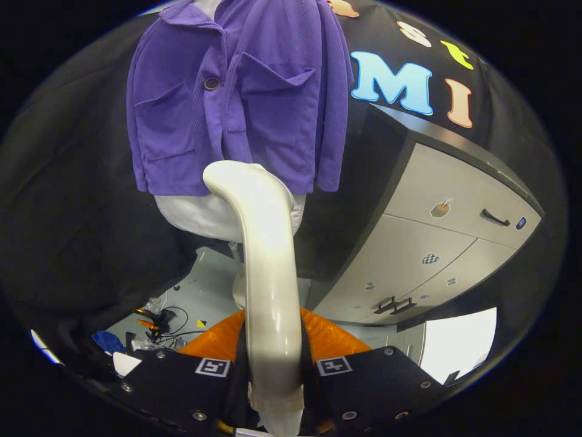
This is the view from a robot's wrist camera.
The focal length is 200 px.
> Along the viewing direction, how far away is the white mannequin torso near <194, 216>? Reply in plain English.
Looking through the camera, the white mannequin torso near <194, 216> is about 36.6cm away.
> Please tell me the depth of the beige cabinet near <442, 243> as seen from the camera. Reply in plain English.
The camera sees the beige cabinet near <442, 243> at a depth of 33.9cm.
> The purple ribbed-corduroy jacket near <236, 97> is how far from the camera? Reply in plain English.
The camera sees the purple ribbed-corduroy jacket near <236, 97> at a depth of 20.2cm.
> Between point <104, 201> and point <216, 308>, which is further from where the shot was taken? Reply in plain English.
Of point <216, 308> and point <104, 201>, the camera is farther from point <216, 308>.
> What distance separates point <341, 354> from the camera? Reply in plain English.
The scene depth at point <341, 354> is 7.4cm.
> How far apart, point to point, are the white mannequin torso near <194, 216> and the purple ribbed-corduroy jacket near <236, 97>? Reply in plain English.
Between the white mannequin torso near <194, 216> and the purple ribbed-corduroy jacket near <236, 97>, the distance is 27.1cm.
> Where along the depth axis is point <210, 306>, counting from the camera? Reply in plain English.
The scene depth at point <210, 306> is 105.3cm.
